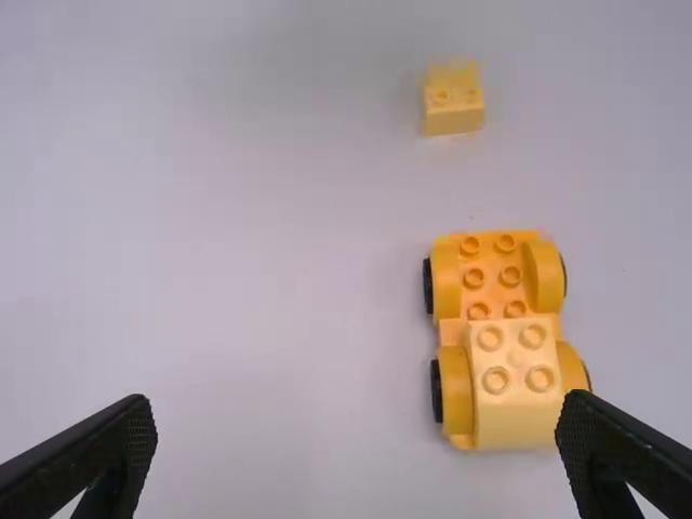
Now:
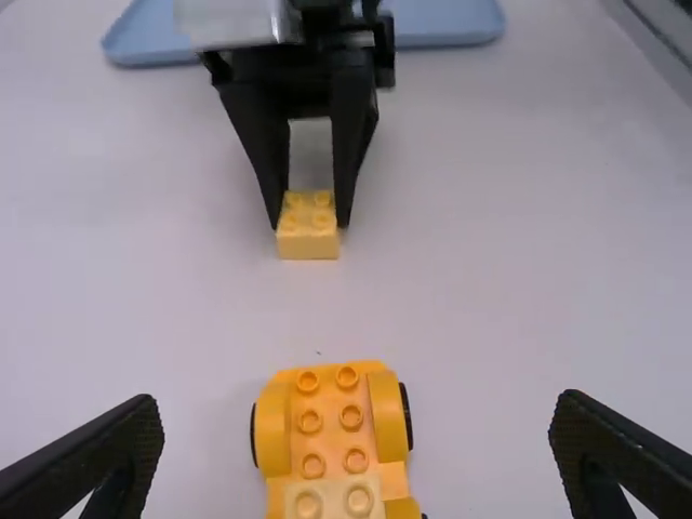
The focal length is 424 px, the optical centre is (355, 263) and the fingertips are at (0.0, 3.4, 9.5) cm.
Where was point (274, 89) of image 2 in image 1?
out of view
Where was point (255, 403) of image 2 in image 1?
[427, 260]
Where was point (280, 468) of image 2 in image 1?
[452, 312]
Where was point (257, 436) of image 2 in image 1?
[435, 286]
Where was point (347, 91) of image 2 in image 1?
out of view
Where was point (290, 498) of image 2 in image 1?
[475, 331]
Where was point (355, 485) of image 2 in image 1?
[532, 324]
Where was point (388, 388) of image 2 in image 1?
[549, 254]
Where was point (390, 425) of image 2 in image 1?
[550, 285]
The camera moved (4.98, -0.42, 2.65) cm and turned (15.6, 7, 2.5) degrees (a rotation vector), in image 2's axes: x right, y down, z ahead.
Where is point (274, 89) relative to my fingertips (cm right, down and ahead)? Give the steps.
In image 1: out of view, so can't triangulate
Depth by eye ≈ 22.9 cm
Right of the camera = (x - centre x) * depth / focal length = (274 - 355) * 22.9 / 424 = -4.4 cm
Down from the camera = (y - centre y) * depth / focal length = (89 - 263) * 22.9 / 424 = -9.4 cm
Offset = (right, down, depth) - fingertips = (-4.4, -9.4, 22.9) - (0.0, 3.4, 9.5) = (-4.4, -12.8, 13.4) cm
Would closing now pinch that exact spot? no
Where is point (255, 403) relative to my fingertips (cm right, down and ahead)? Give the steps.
In image 1: (427, 260)
Lens distortion: small
Without the rotation = (427, 260) rotated by (-15.6, -7, -2.5) degrees = (378, 375)
Parallax in x = 378 - 255 = 123 px
Pixels from centre = 378 - 355 = 23 px
Depth = (focal length * move right - pixels from centre * move ahead) / parallax = (424 * 4.98 - 23 * 2.65) / 123 = (2111.52 - 60.95) / 123 = 2050.57 / 123 = 16.7 cm
Right of the camera = (x - centre x) * depth / focal length = (255 - 355) * 16.7 / 424 = -3.9 cm
Down from the camera = (y - centre y) * depth / focal length = (403 - 263) * 16.7 / 424 = 5.5 cm
Offset = (right, down, depth) - fingertips = (-3.9, 5.5, 16.7) - (0.0, 3.4, 9.5) = (-3.9, 2.1, 7.2) cm
Would closing now pinch that exact spot? no
